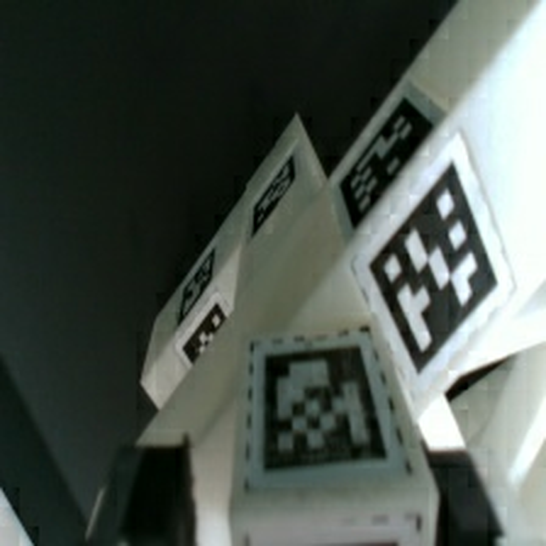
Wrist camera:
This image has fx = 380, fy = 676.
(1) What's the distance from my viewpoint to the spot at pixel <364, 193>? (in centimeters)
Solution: I'd say 8.7cm.
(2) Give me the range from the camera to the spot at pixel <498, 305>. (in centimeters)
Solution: Maybe 8.3cm.
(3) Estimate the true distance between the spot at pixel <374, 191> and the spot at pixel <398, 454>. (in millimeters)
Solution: Just about 35mm.
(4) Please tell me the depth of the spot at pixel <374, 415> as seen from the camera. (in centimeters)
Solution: Around 6.7cm.
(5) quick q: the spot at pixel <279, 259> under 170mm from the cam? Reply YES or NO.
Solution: YES
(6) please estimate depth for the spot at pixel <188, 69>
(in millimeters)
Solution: It's about 163mm away.
